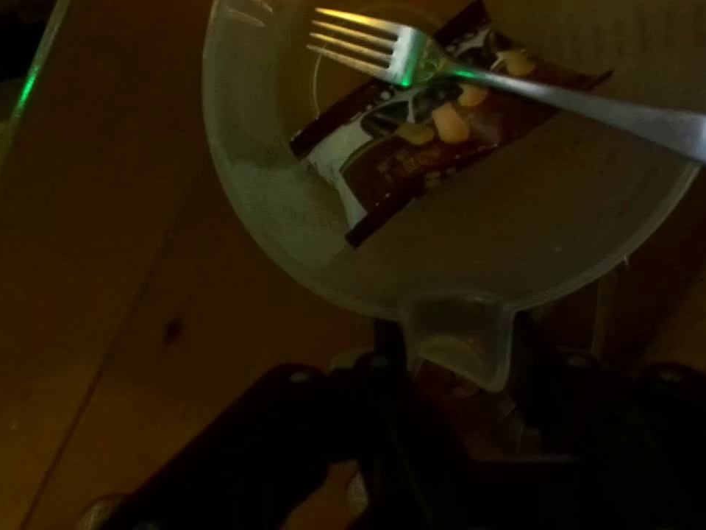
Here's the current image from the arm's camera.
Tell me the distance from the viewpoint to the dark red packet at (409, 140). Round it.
About 20 centimetres
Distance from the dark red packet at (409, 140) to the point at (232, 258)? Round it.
About 14 centimetres
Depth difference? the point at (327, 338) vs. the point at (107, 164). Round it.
About 6 centimetres
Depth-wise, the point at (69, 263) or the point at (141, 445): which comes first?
The point at (69, 263)
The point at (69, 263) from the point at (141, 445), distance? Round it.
About 12 centimetres
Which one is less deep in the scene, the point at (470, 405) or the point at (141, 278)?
The point at (141, 278)
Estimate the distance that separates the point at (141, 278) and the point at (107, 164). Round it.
About 6 centimetres
